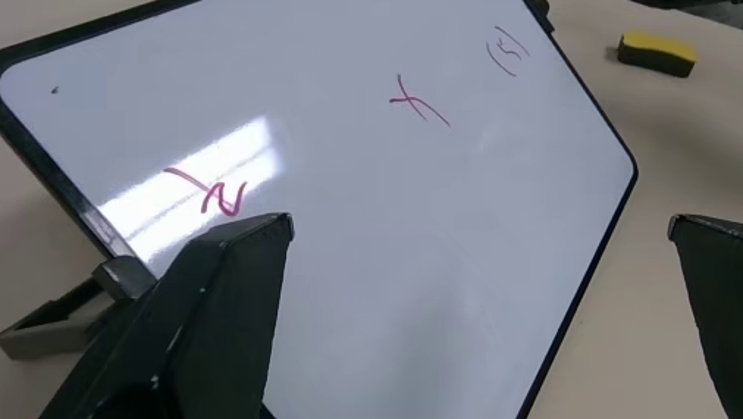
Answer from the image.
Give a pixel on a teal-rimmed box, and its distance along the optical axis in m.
This photo doesn't show any teal-rimmed box.

